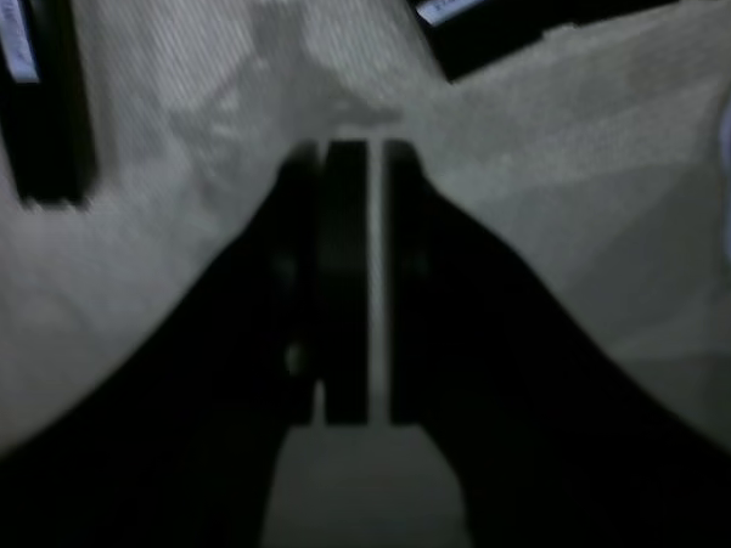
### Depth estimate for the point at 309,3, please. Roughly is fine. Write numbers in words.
thirteen inches

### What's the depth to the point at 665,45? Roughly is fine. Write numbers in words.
fourteen inches

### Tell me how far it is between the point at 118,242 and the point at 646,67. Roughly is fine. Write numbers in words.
thirteen inches

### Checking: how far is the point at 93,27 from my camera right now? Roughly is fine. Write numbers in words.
twelve inches

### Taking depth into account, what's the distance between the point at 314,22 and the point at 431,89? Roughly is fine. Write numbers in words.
three inches

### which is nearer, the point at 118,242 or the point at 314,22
the point at 314,22

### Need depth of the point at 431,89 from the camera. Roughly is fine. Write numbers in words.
fourteen inches

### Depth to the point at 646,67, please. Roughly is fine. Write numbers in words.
fourteen inches

